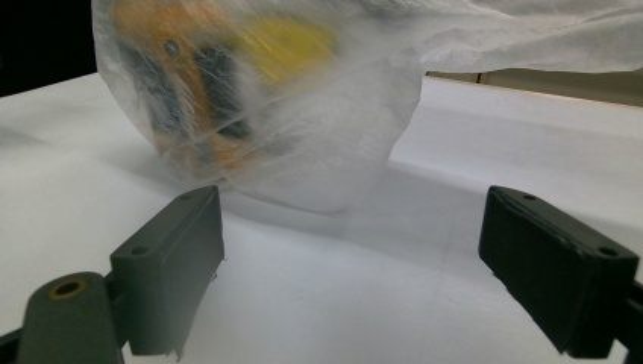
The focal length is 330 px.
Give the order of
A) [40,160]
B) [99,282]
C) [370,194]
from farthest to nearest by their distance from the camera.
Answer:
[40,160], [370,194], [99,282]

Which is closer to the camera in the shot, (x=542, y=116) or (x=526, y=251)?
(x=526, y=251)

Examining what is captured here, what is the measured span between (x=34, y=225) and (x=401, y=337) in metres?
0.282

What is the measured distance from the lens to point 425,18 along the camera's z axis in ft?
0.557

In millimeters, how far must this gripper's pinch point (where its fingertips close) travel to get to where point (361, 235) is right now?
126

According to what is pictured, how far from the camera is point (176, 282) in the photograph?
7.2 cm

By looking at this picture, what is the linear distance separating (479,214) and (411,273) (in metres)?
0.083

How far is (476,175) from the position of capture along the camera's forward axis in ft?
0.945

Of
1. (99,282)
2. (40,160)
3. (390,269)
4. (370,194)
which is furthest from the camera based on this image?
(40,160)

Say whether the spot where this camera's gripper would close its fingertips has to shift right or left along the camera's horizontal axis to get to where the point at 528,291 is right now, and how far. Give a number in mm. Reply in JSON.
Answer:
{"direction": "right", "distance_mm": 42}

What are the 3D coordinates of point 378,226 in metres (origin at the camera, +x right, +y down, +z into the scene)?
(0.043, 0.032, 0.241)

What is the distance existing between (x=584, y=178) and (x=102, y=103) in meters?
0.570

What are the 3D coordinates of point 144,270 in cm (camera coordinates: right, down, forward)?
(-3.5, 1.7, 6.5)

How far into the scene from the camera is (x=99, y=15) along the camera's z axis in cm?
25.7

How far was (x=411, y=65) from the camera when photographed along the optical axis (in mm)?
182

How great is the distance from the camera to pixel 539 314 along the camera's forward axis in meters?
0.076

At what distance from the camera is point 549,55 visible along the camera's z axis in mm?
160

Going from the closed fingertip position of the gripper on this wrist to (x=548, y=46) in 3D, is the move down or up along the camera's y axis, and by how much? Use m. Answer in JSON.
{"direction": "up", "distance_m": 0.075}

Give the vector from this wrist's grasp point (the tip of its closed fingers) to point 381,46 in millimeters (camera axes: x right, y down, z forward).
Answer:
(26, -85, 73)

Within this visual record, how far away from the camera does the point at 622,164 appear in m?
0.292

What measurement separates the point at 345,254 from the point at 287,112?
0.339ft

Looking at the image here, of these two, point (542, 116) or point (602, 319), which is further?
point (542, 116)

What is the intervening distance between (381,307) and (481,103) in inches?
12.74

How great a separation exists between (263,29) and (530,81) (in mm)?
1580

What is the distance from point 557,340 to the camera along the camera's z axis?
0.234 feet

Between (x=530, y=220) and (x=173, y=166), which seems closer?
(x=530, y=220)

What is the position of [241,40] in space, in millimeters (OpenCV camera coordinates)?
(-49, -89, 206)
